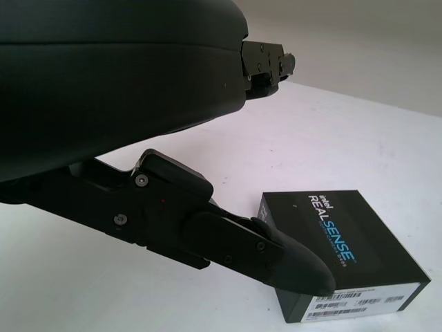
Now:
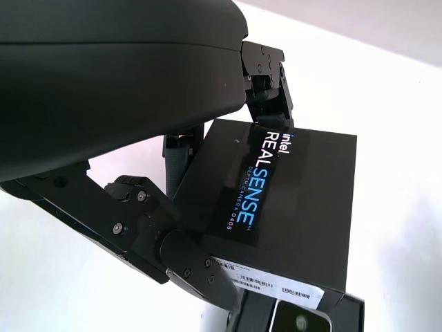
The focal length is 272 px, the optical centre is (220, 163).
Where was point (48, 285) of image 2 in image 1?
out of view
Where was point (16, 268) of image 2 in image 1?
out of view
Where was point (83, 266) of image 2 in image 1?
out of view
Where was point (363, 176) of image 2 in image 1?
out of view
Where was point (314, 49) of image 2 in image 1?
[373, 109]
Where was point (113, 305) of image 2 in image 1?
out of view
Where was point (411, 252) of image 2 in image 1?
out of view
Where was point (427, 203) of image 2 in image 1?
out of view
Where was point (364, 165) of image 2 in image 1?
out of view
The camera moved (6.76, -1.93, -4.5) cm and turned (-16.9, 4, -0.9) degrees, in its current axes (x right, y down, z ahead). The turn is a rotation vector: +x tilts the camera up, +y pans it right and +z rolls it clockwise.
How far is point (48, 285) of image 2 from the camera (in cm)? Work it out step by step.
In image 1: out of view, so can't triangulate
Depth by eye ≈ 22.6 cm
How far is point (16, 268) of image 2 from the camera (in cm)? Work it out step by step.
In image 1: out of view, so can't triangulate
Depth by eye ≈ 22.9 cm
